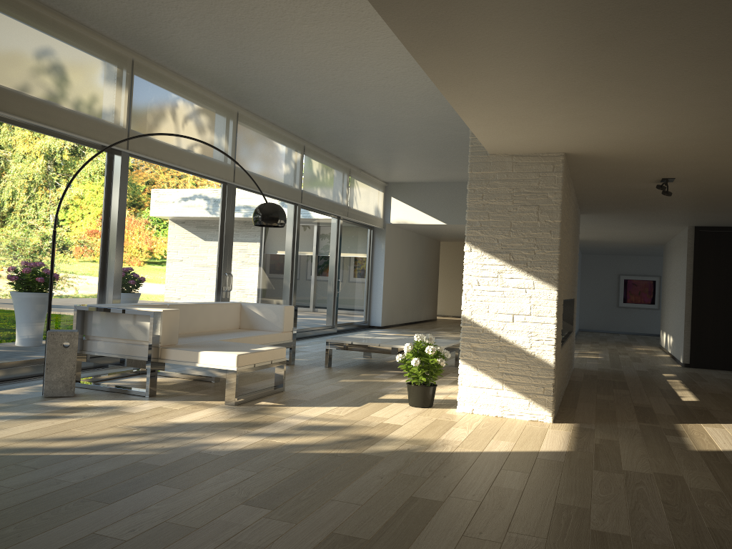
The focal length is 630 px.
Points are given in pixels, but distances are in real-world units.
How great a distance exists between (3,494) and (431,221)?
10815 millimetres

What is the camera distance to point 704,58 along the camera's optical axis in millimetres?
2667

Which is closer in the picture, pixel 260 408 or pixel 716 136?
pixel 716 136

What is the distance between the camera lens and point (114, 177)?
606 centimetres

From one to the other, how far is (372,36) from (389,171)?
645 cm

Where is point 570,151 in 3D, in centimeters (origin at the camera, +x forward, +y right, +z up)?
(456, 147, 82)

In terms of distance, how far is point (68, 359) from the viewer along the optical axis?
4587mm

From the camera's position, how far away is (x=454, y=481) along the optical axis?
3.07m

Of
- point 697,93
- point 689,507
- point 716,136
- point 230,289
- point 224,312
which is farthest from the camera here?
point 230,289

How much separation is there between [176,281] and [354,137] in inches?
143

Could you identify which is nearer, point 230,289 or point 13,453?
point 13,453

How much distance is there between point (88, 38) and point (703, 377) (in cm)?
769

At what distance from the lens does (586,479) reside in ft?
10.5

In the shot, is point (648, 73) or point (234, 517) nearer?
point (234, 517)

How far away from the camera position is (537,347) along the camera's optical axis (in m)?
4.60

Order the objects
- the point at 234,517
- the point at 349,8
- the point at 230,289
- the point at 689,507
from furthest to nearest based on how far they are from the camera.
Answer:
the point at 230,289
the point at 349,8
the point at 689,507
the point at 234,517

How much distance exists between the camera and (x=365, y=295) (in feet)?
43.0

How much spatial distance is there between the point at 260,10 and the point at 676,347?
783 cm

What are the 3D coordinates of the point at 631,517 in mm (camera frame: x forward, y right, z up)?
(2694, 1129, -1066)

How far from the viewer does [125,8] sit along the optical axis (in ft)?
16.8

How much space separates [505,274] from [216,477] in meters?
2.64

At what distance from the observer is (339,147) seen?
10005mm

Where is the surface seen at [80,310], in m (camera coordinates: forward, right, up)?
(5.04, -2.27, -0.35)
